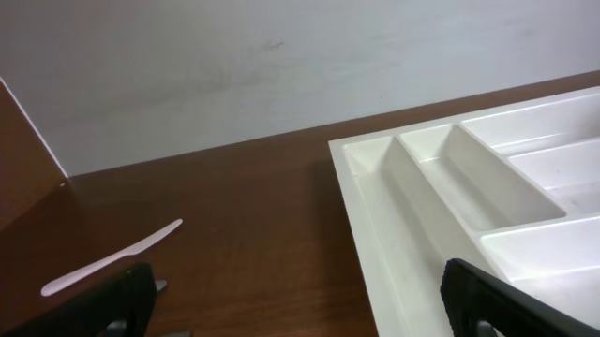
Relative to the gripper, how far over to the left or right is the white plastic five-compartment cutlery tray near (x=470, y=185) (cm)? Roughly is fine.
right by 20
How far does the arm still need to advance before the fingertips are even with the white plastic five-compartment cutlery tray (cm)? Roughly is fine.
25
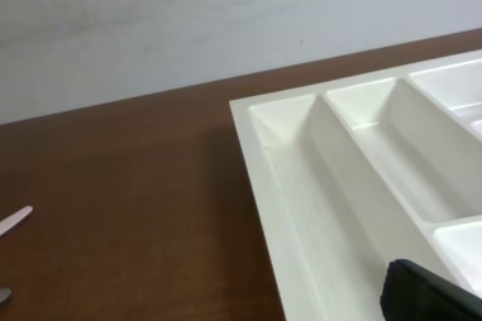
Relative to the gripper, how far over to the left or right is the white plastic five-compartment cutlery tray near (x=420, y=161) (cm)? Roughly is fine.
right by 20
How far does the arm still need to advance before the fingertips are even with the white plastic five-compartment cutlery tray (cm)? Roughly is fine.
25
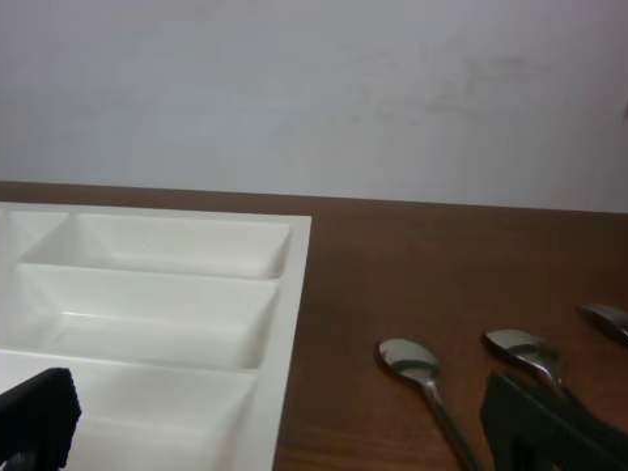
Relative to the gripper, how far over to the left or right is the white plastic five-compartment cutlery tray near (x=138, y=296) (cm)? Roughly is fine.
left by 12
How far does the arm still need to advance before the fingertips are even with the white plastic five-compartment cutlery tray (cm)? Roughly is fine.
25
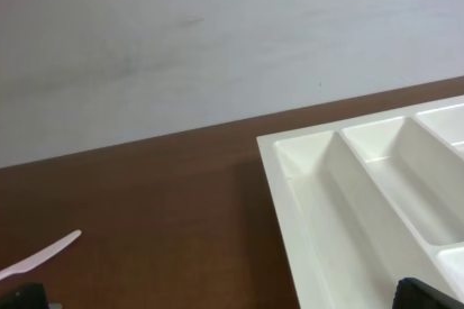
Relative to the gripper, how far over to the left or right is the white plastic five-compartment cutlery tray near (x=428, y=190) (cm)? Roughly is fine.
right by 21
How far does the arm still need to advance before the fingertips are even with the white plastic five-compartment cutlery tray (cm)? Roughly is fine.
25
